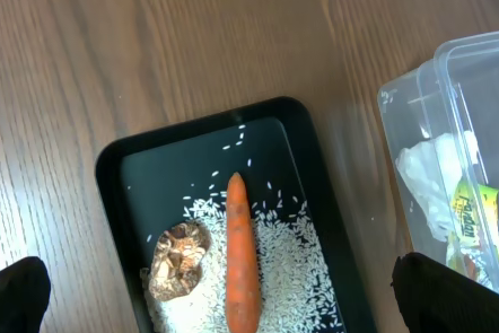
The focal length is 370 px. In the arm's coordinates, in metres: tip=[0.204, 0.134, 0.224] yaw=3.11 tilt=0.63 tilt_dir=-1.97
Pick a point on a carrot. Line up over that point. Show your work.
Carrot: pixel (242, 259)
Spot straight below the gripper: (153, 216)
Gap right in the picture ~ 0.074 m
Gap up in the picture ~ -0.035 m
Picture right, in the arm's axes = (cos(yaw), sin(yaw)) = (cos(3.11), sin(3.11)) = (-1.000, 0.032)
Picture up, in the arm's axes = (-sin(yaw), cos(yaw)) = (-0.032, -1.000)
Move = gap right * picture right + gap up * picture up = 0.074 * (-1.000, 0.032) + (-0.035) * (-0.032, -1.000) = (-0.073, 0.037) m
Goal = tip + move = (0.204, 0.134) + (-0.073, 0.037) = (0.131, 0.171) m
Length of the move = sqrt((-0.073)**2 + 0.037**2) = 0.082 m
Already lined up (within 0.02 m)? 0.082 >= 0.02, so no
